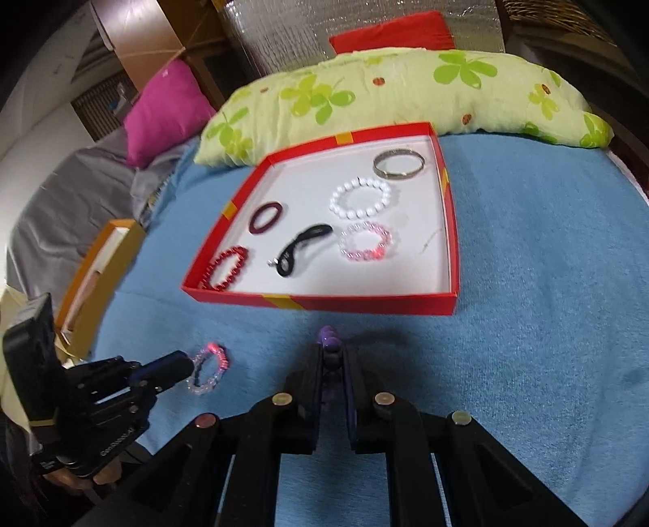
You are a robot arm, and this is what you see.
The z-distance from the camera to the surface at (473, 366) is 13cm.
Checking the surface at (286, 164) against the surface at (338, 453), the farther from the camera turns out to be the surface at (286, 164).
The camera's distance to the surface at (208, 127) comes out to 42cm.
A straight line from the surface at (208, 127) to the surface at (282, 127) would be 21cm long.
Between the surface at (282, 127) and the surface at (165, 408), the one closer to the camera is the surface at (165, 408).
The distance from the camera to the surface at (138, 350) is 26cm.
